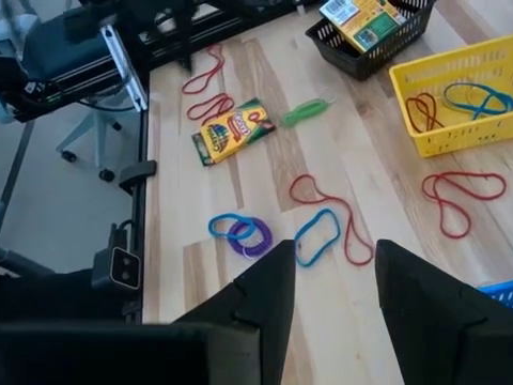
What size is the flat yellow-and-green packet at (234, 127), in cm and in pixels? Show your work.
True span ≈ 11.4 cm
Opposite edges: (196, 151), (264, 110)
Span in pixels = √((264 - 196)² + (151 - 110)²) = 79 px
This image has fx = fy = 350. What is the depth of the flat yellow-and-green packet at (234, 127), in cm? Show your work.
Depth = focal length × true span / span in pixels = 350 × 11.4 / 79 = 50.5 cm
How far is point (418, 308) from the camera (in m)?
0.074
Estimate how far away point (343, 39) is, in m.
0.535
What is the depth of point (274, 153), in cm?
47.2
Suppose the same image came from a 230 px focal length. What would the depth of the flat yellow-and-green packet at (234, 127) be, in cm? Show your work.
Depth = focal length × true span / span in pixels = 230 × 11.4 / 79 = 33.2 cm
